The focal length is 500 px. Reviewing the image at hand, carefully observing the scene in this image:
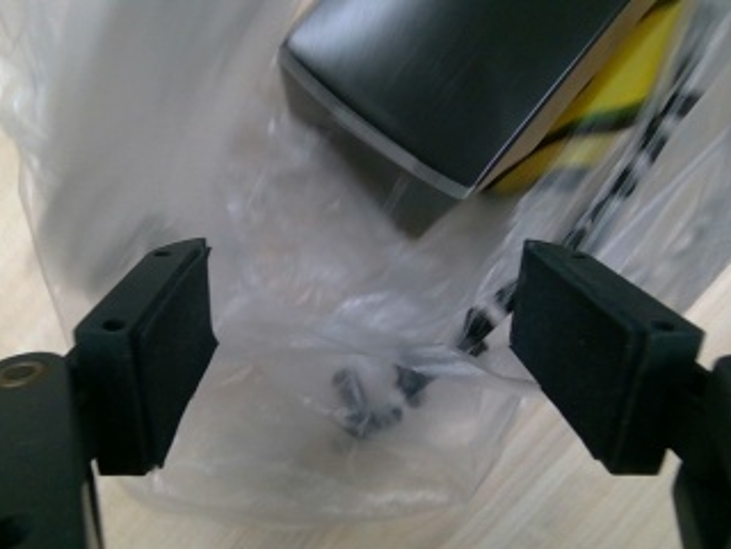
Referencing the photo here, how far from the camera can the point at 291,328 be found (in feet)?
0.45

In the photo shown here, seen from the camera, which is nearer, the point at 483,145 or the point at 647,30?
the point at 483,145

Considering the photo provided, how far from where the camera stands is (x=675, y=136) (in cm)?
14.6

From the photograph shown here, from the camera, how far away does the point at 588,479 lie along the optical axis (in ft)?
0.48

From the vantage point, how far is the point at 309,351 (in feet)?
0.45

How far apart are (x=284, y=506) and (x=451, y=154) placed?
107mm

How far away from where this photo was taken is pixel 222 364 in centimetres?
13.3

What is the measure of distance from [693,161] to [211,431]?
0.16 metres

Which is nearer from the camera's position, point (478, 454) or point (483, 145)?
point (483, 145)

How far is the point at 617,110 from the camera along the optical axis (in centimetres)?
14.3

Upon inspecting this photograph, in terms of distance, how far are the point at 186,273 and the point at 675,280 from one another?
0.13 m

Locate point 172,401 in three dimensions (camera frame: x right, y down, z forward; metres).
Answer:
(-0.032, 0.021, 0.080)

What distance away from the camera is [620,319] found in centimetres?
7.7

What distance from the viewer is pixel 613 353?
7.7 centimetres

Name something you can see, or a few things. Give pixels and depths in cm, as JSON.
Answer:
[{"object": "box", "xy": [453, 78], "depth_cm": 12.3}]

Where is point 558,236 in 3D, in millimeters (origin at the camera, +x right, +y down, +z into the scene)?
(54, -11, 142)

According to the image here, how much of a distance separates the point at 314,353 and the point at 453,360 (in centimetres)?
3.8
